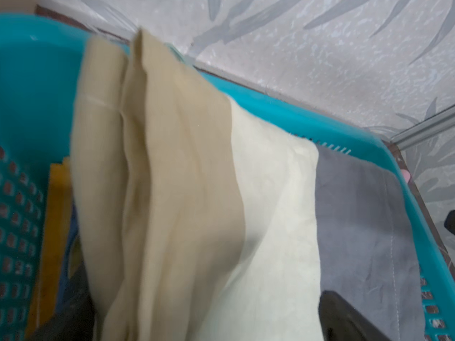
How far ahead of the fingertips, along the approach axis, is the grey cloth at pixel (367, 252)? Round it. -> 8 cm
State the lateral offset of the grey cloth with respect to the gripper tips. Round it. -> right 13 cm
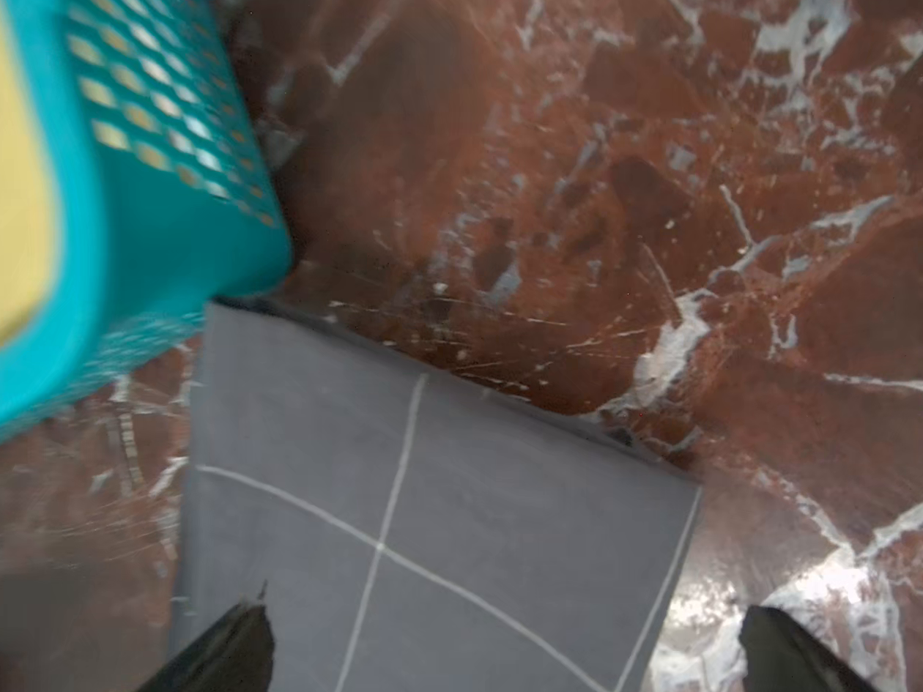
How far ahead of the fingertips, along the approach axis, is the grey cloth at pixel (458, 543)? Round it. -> 6 cm
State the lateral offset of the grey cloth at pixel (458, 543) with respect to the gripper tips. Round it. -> left 2 cm
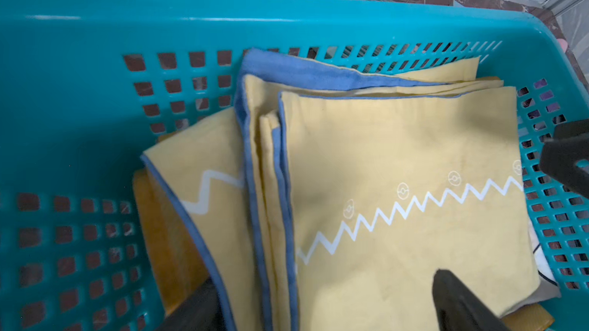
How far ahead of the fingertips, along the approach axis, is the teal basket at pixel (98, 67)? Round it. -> 3 cm
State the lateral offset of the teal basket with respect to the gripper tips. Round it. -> left 8 cm
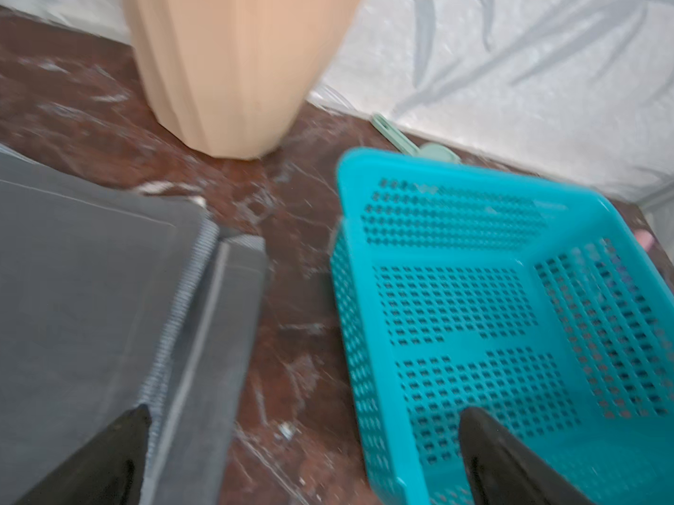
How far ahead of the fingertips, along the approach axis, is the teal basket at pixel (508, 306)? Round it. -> 24 cm
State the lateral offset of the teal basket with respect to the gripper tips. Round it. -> right 25 cm
